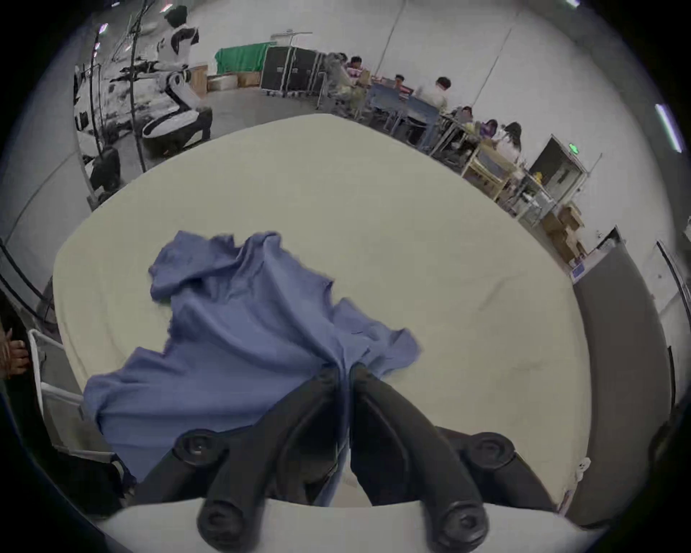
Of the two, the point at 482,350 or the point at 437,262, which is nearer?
the point at 482,350

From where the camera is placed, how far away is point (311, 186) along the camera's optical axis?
1.521ft

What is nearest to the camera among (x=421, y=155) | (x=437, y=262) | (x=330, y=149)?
(x=437, y=262)

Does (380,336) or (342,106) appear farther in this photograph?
(342,106)

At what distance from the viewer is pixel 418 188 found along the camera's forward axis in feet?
2.072

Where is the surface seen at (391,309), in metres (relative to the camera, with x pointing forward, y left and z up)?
(0.326, -0.075, -0.053)

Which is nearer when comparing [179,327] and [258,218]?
[179,327]

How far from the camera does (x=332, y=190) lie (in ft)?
1.557

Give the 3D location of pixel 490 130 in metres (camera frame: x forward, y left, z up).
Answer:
(1.881, -2.027, 2.049)

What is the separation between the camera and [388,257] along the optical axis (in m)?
0.390

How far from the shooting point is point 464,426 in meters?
0.237

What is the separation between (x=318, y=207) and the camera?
42.1 cm

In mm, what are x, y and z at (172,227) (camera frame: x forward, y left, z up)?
(295, 334, 96)

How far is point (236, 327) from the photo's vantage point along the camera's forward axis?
175 mm

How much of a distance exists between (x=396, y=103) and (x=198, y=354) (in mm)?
3269

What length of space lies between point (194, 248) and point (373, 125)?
3798mm

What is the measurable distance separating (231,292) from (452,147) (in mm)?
4784

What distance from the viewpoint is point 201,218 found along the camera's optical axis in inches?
12.80

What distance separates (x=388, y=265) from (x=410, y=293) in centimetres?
6.7

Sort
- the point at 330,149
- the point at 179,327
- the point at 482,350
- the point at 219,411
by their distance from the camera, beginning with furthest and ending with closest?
the point at 330,149 → the point at 482,350 → the point at 179,327 → the point at 219,411

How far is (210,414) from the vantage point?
131 mm

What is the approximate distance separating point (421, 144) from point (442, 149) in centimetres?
131.3

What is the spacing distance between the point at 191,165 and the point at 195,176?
89mm
